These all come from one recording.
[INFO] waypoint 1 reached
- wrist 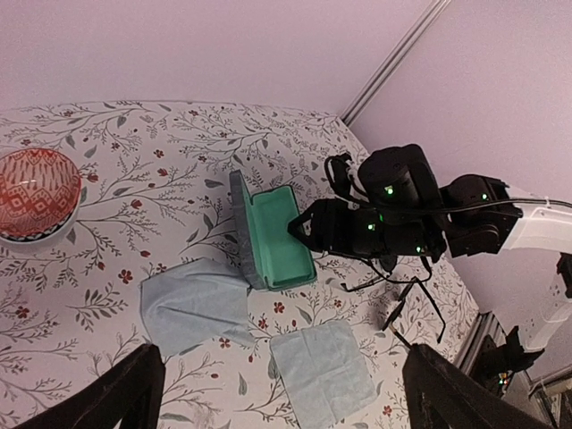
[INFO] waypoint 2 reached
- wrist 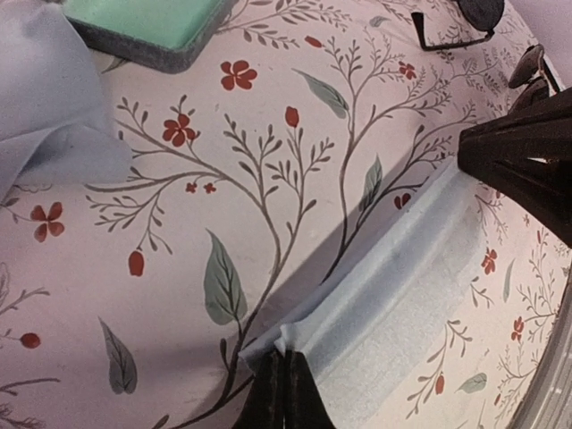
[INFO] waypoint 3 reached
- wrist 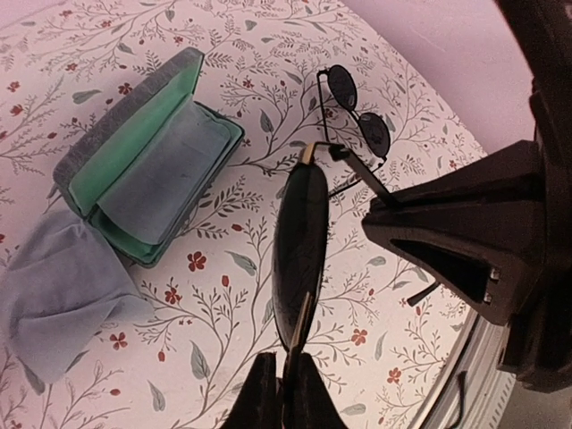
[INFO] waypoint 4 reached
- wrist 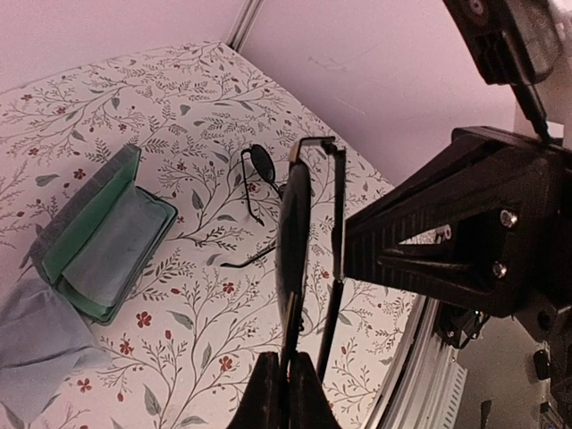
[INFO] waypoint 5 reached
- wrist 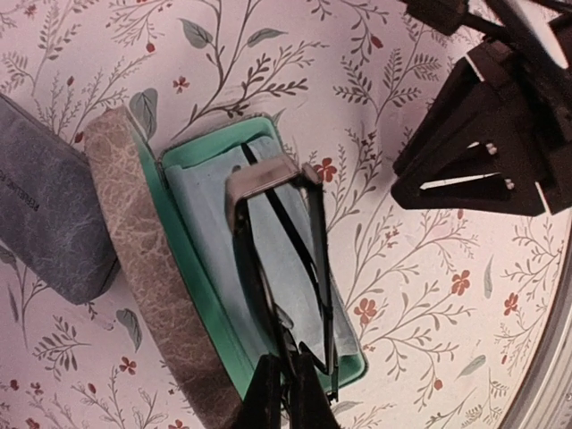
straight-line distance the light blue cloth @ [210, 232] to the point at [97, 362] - 12.1 cm
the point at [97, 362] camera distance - 15.5 cm
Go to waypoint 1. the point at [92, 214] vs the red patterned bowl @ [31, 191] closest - the red patterned bowl @ [31, 191]
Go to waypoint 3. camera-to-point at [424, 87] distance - 50.4 cm
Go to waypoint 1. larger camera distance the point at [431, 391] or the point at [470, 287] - the point at [470, 287]
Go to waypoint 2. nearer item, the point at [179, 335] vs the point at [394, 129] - the point at [179, 335]
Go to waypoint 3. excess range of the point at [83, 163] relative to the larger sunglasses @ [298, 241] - 6.9 cm
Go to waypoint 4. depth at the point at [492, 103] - 49.5 cm
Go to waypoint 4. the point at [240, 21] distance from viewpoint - 67.5 cm
